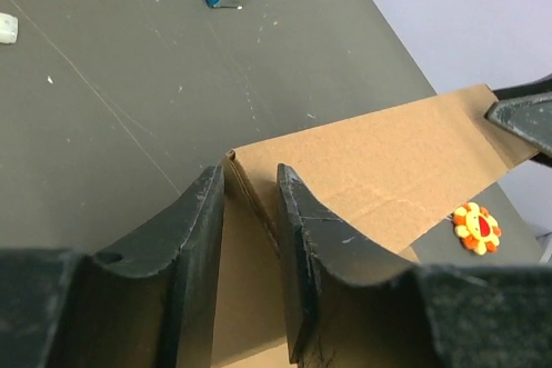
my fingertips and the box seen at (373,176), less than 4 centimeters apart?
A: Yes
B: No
B: No
